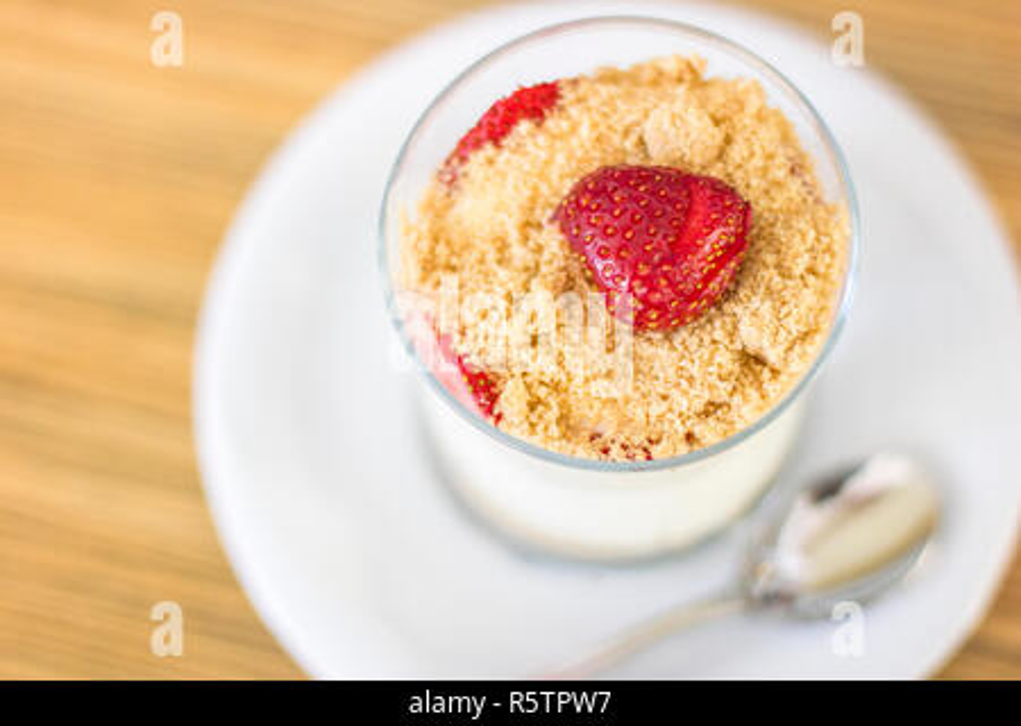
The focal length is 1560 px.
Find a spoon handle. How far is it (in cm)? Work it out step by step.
Pixel: (647, 636)
Opposite edges: (541, 677), (740, 597)
Size in the image = sqrt((740 - 541)^2 + (677 - 597)^2) = 214 px
Actual size ≈ 4.1 cm
Distance = focal length * actual size / size in the image = 1560 * 4.1 / 214 = 29.9 cm
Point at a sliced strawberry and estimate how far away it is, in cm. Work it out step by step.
Pixel: (656, 241)
Opposite edges: (559, 207), (736, 268)
Size in the image = sqrt((736 - 559)^2 + (268 - 207)^2) = 187 px
Actual size ≈ 2.9 cm
Distance = focal length * actual size / size in the image = 1560 * 2.9 / 187 = 24.2 cm
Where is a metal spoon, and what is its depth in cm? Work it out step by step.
Pixel: (808, 554)
Opposite edges: (545, 677), (931, 491)
Size in the image = sqrt((931 - 545)^2 + (677 - 491)^2) = 428 px
Actual size ≈ 8.3 cm
Distance = focal length * actual size / size in the image = 1560 * 8.3 / 428 = 30.3 cm
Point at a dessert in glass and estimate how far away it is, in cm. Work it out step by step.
Pixel: (618, 282)
Opposite edges: (595, 559), (640, 19)
Size in the image = sqrt((640 - 595)^2 + (559 - 19)^2) = 542 px
Actual size ≈ 8.6 cm
Distance = focal length * actual size / size in the image = 1560 * 8.6 / 542 = 24.8 cm
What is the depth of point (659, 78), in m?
0.26
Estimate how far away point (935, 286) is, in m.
0.30
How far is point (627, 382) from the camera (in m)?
0.24
